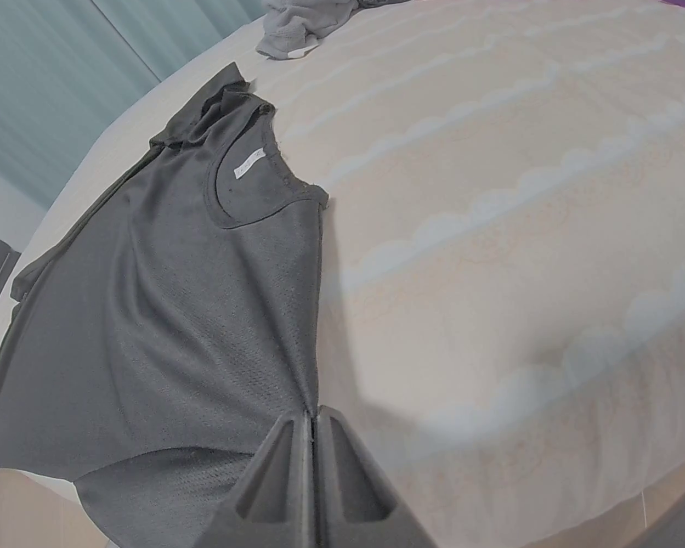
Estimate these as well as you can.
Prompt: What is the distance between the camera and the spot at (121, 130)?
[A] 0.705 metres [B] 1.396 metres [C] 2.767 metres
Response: [A] 0.705 metres

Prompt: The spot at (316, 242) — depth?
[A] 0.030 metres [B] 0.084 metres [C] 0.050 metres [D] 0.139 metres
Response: [D] 0.139 metres

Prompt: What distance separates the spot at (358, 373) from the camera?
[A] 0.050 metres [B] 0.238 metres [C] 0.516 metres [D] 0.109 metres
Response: [D] 0.109 metres

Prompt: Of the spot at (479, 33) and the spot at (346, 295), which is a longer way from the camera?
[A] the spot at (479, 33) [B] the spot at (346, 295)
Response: [A] the spot at (479, 33)

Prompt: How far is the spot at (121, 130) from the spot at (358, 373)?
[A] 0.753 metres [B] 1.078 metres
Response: [B] 1.078 metres

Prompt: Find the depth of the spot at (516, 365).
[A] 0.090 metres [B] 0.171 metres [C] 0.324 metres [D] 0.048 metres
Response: [A] 0.090 metres

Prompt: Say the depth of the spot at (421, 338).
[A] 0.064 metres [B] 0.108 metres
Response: [B] 0.108 metres

